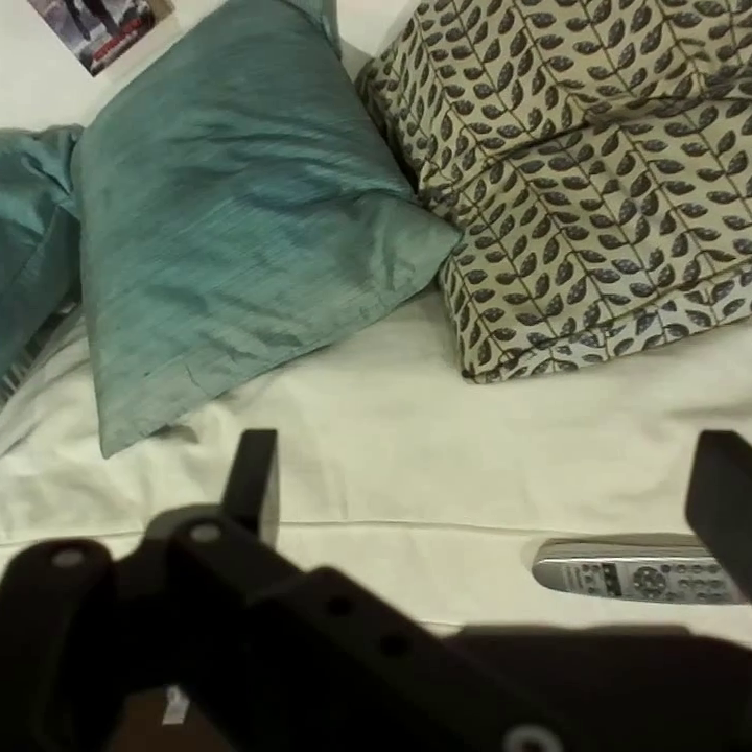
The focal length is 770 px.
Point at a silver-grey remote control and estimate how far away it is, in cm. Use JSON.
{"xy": [629, 567], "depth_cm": 57.3}
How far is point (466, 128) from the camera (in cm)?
66.3
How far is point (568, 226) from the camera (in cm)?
60.1
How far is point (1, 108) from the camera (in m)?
0.880
